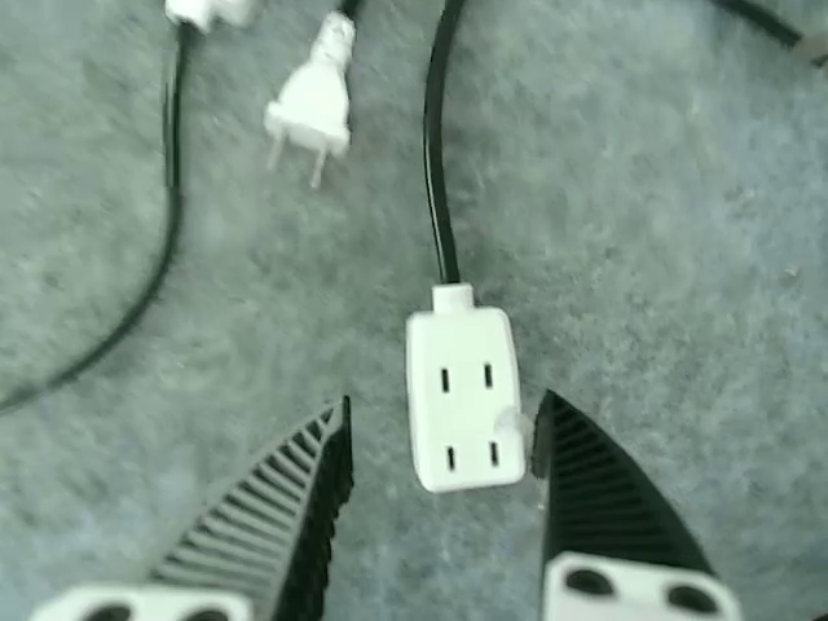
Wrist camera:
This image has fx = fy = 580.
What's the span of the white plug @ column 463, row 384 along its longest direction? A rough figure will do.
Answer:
Estimated 2 in.
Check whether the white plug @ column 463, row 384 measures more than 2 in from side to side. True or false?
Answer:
False.
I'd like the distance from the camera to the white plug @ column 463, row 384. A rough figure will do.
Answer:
The white plug @ column 463, row 384 sits about 6 in away.
